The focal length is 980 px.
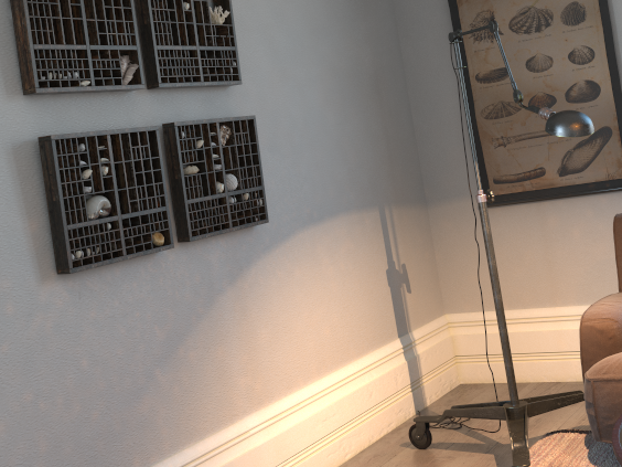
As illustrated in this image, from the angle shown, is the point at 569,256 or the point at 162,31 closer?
the point at 162,31

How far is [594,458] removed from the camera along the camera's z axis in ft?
11.3

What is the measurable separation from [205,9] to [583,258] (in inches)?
85.4

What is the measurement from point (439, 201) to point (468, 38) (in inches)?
32.8

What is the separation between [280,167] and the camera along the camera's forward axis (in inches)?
156

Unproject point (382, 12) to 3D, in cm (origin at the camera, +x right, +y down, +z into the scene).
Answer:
(35, -109, 480)

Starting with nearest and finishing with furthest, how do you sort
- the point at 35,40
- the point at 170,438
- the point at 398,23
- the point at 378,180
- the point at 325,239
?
the point at 35,40, the point at 170,438, the point at 325,239, the point at 378,180, the point at 398,23

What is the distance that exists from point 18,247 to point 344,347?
5.73 ft

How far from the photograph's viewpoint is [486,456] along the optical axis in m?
3.81

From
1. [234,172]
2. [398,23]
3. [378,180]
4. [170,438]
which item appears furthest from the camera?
[398,23]

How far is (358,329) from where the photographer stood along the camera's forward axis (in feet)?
14.2

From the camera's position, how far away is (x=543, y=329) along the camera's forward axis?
4714mm

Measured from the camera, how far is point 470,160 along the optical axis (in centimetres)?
482

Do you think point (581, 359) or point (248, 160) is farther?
point (248, 160)

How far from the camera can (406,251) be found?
476 centimetres

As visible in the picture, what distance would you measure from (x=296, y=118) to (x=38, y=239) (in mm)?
1475

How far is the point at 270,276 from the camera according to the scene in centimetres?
383

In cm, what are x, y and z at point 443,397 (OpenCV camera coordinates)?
(65, 80, 478)

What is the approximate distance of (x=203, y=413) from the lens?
3.44 metres

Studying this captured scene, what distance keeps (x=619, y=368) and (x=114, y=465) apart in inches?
65.6

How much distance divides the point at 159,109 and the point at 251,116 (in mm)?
430

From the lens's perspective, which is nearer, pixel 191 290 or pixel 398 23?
pixel 191 290

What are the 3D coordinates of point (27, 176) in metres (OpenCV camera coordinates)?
(-0.84, -0.17, 2.90)
